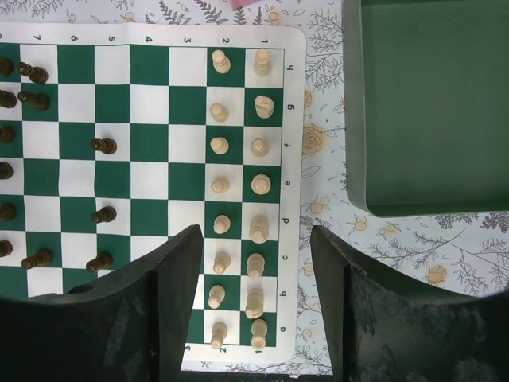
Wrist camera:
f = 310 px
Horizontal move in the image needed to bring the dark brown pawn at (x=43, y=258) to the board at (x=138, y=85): right.
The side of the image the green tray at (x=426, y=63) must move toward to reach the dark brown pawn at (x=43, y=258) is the left.
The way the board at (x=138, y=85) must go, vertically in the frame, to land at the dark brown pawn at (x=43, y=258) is down.
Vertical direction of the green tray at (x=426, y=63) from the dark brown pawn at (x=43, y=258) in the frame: up
